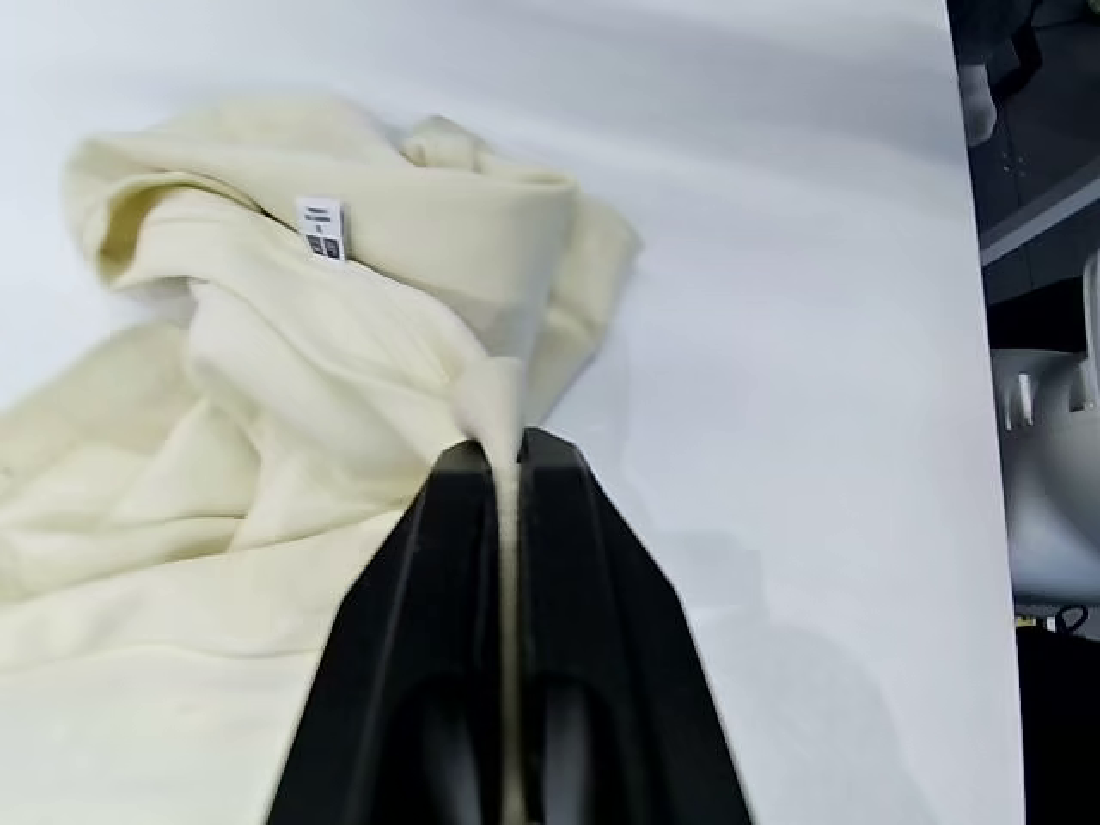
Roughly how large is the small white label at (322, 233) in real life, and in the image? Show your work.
Actual size: about 1.5 cm
Edges: (322, 198), (322, 255)
Apparent size = 255 - 198 = 57 px
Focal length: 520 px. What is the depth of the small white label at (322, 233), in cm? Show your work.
Depth = focal length * actual size / apparent size = 520 * 1.5 / 57 = 13.7 cm
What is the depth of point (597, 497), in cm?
7.1
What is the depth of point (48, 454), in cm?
14.4
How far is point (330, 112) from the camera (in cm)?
17.5
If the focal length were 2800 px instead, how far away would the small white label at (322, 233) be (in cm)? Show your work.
Depth = focal length * actual size / apparent size = 2800 * 1.5 / 57 = 73.7 cm
